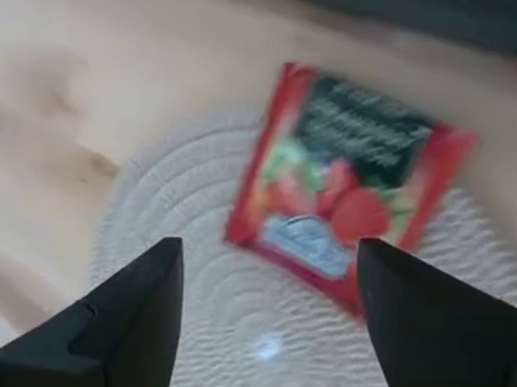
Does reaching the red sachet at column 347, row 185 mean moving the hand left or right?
My answer: right.
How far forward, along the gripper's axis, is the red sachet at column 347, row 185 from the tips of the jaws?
Approx. 6.1 cm.
